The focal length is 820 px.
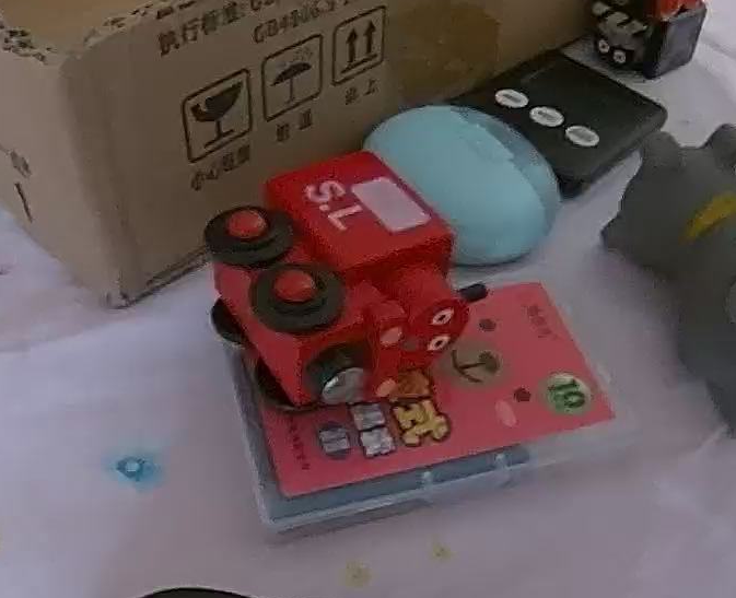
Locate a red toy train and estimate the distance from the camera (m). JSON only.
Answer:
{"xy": [328, 274], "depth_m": 0.160}

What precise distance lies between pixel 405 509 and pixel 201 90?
0.10 metres

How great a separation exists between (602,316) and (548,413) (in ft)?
0.15

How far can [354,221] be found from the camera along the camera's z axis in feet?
0.56

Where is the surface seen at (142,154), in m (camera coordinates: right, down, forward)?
(-0.050, -0.034, 0.177)

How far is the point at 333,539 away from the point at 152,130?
0.10 metres

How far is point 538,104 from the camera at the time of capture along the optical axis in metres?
0.26

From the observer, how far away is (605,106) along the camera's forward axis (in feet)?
0.87

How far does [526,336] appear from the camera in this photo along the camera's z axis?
19.1 centimetres

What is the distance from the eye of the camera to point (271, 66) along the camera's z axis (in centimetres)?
19.2

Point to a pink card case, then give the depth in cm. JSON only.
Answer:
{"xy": [437, 429], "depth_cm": 17.2}

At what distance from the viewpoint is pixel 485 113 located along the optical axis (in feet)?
0.83

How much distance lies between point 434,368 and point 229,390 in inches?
1.89

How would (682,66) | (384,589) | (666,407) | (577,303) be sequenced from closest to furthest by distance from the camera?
(384,589) < (666,407) < (577,303) < (682,66)

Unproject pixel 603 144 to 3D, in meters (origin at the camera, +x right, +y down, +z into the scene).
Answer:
(0.074, -0.051, 0.250)

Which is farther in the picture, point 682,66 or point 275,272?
point 682,66

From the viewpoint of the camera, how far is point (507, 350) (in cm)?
18.7

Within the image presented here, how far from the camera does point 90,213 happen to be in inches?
6.99

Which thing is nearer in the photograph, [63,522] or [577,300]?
[63,522]
